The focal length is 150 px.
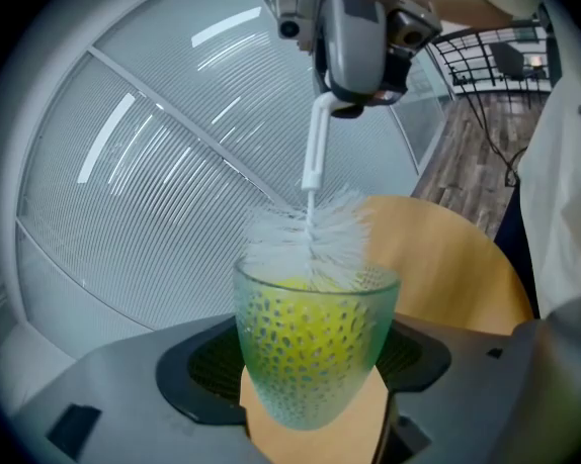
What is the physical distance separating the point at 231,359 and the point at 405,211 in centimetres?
42.9

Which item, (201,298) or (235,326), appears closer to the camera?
(235,326)

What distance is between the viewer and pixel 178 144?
1.716 ft

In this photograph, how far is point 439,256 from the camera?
0.687 feet

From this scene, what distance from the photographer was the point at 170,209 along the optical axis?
58.0cm

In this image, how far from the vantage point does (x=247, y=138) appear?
0.613 m

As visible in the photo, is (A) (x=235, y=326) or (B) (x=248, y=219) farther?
(B) (x=248, y=219)

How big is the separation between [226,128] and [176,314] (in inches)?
38.00

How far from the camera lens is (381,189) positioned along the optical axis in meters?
0.929

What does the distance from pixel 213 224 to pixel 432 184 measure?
1586 millimetres

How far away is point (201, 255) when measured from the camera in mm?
677

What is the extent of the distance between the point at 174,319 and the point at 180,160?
2.702 ft

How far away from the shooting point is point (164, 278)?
626 mm

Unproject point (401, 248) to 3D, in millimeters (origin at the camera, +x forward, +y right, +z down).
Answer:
(279, 238, 33)

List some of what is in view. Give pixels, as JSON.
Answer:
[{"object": "dimpled pale-green glass cup", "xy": [314, 343]}]

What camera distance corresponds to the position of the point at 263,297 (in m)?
0.052

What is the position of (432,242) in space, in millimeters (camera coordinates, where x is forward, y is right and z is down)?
(233, 285, 17)
